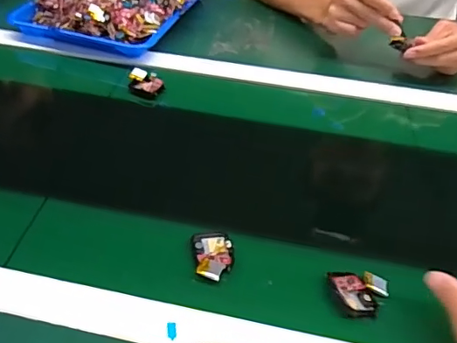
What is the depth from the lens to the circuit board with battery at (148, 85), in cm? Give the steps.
Edges: (128, 83), (164, 83)
Actual size parallel to the image plane ≈ 5.0 cm
Size in pixels = 164 - 128 = 36 px
Focal length ≈ 500 px
Depth = focal length · actual size / size in pixels = 500 · 5.0 / 36 = 69.4 cm
